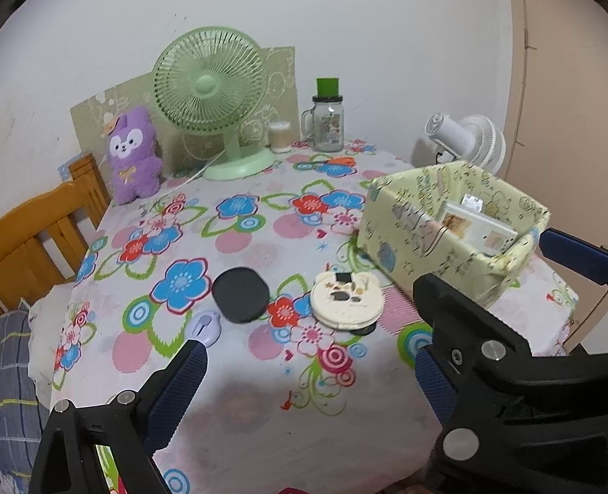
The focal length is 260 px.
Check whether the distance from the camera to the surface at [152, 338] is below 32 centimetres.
Yes
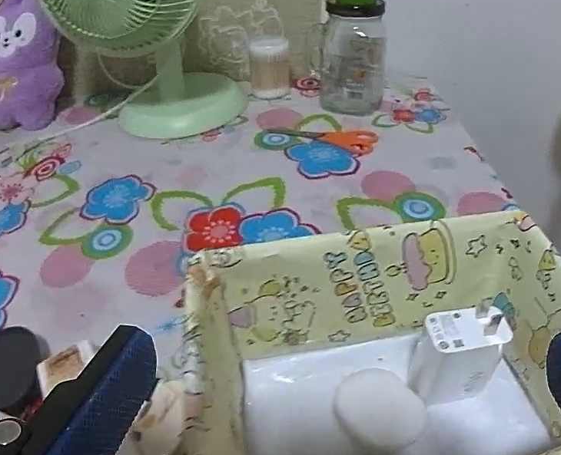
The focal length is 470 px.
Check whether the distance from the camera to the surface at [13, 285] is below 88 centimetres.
Yes
